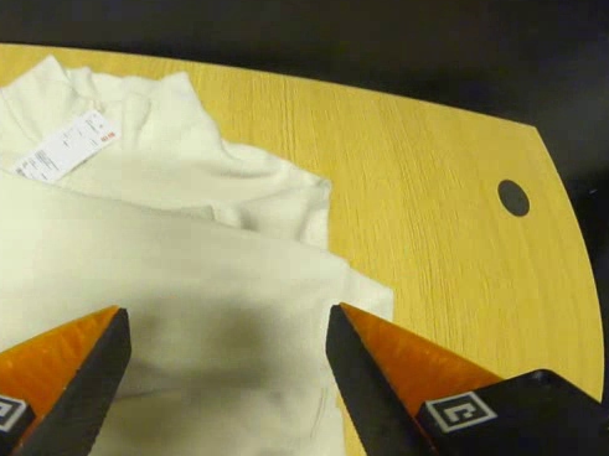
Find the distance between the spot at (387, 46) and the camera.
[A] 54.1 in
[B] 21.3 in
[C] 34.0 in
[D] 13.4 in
D
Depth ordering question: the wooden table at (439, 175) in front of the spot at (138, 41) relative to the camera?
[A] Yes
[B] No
B
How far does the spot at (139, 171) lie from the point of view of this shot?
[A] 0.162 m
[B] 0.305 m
B
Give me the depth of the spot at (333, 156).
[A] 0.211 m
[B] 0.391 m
B
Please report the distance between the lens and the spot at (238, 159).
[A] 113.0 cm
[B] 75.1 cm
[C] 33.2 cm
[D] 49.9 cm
C
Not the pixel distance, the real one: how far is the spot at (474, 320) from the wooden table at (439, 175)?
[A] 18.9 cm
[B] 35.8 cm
A
